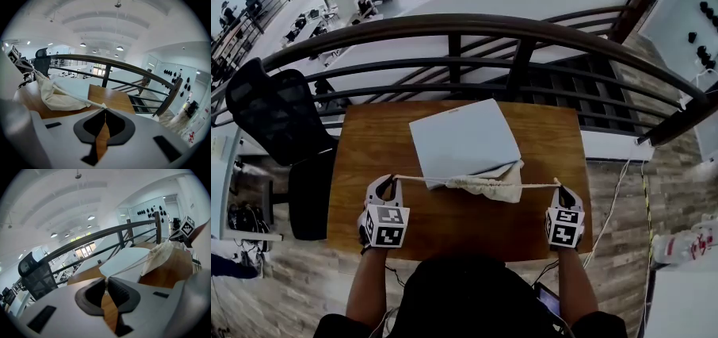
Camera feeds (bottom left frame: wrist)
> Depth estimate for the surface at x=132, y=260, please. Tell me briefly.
Around 29 cm.
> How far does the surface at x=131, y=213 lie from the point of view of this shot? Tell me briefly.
322 cm or so.
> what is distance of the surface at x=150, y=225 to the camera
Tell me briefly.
Maybe 259 cm.
